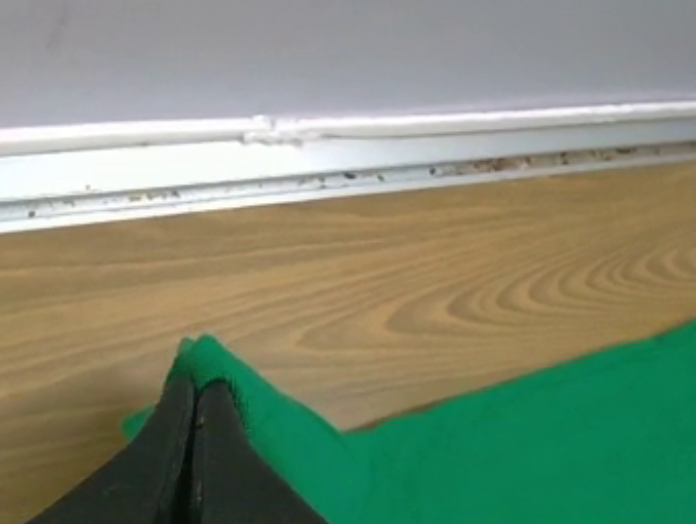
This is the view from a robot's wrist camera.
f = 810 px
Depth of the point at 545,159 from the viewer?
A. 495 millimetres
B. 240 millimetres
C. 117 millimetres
A. 495 millimetres
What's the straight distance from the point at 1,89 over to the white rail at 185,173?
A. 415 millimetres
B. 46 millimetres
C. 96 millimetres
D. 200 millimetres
C. 96 millimetres
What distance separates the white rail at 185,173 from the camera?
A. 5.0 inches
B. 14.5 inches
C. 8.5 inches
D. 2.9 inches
B. 14.5 inches
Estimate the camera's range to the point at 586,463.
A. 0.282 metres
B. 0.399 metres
B. 0.399 metres
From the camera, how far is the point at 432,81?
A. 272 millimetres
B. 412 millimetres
B. 412 millimetres
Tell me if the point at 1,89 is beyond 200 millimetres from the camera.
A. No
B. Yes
B. Yes
